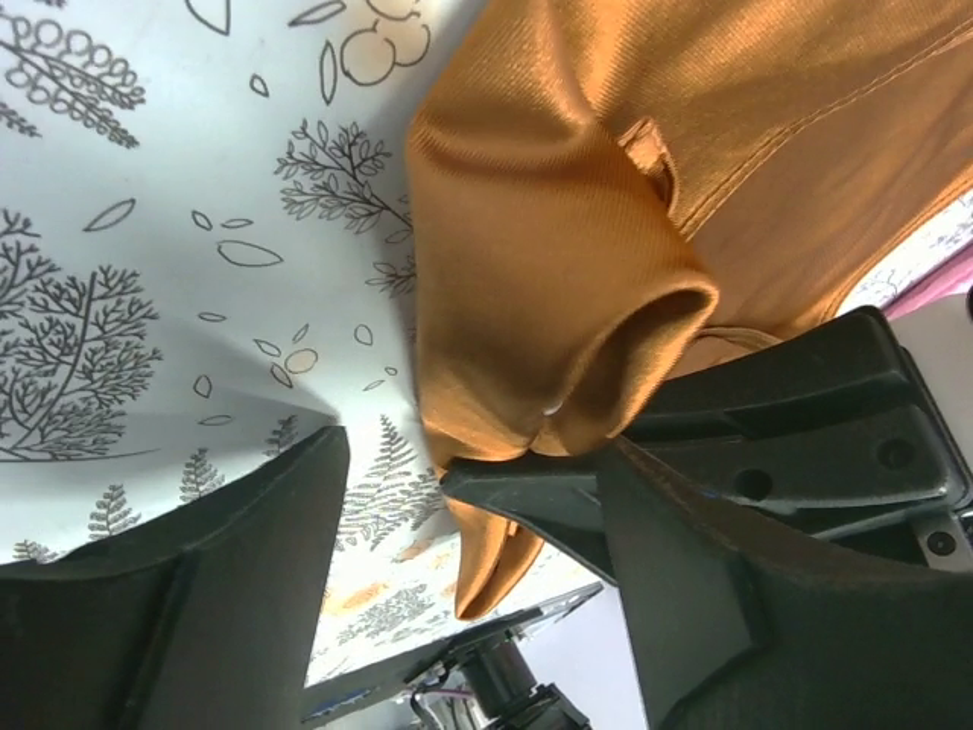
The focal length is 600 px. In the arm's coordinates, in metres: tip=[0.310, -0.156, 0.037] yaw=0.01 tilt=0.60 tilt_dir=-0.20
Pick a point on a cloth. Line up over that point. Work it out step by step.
Cloth: pixel (624, 160)
Where the gripper would land: (469, 442)
Offset right in the image ≈ 0.029 m
Offset up in the image ≈ 0.074 m
Image right, in the arm's axes = (cos(yaw), sin(yaw)) = (cos(0.01), sin(0.01)) = (1.000, 0.010)
Image up, in the arm's axes = (-sin(yaw), cos(yaw)) = (-0.010, 1.000)
Move = offset right × image right + offset up × image up = 0.029 × (1.000, 0.010) + 0.074 × (-0.010, 1.000) = (0.028, 0.074) m
New position = tip + move = (0.310, -0.156) + (0.028, 0.074) = (0.338, -0.082) m
Length of the move = √(0.028² + 0.074²) = 0.079 m
Already lined up (within 0.02 m)? 0.079 ≥ 0.02, so no
